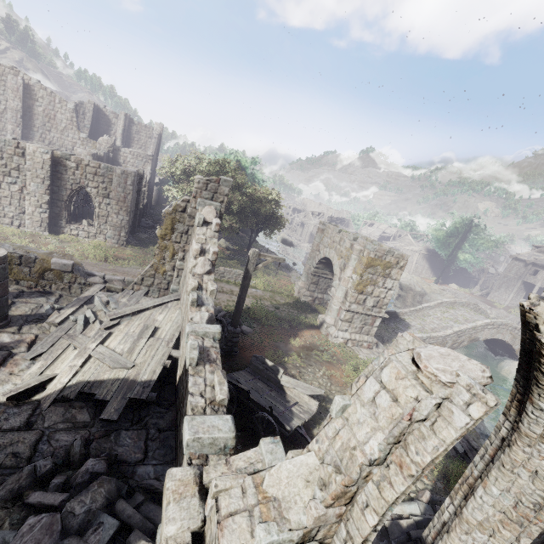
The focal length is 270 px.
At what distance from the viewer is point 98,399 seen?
6379 millimetres

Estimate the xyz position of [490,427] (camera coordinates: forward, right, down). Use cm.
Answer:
(1493, 1201, 851)

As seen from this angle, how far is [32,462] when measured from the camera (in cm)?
502

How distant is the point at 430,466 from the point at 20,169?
2544cm

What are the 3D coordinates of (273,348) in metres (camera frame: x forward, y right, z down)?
(13.35, 0.06, 3.73)

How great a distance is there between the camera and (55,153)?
18328 mm

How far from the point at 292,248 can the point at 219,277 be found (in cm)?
3841

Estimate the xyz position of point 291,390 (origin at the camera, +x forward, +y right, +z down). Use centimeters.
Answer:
(918, 67, 400)

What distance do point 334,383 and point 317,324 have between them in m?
5.97

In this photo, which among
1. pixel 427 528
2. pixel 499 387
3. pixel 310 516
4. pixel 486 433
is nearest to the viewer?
pixel 310 516

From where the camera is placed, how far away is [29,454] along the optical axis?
202 inches

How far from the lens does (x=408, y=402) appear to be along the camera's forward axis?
2451 mm

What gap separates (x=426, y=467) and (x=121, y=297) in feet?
33.1

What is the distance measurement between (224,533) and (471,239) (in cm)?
5675

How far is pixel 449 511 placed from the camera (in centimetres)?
480

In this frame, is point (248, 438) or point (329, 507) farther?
point (248, 438)

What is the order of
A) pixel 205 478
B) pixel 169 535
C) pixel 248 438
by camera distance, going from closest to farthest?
pixel 169 535 → pixel 205 478 → pixel 248 438

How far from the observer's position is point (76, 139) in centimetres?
3406

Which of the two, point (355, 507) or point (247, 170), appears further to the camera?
point (247, 170)

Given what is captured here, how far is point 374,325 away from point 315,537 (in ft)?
48.5

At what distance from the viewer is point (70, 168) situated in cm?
1888

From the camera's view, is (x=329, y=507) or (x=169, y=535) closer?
(x=329, y=507)

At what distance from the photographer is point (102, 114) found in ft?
135
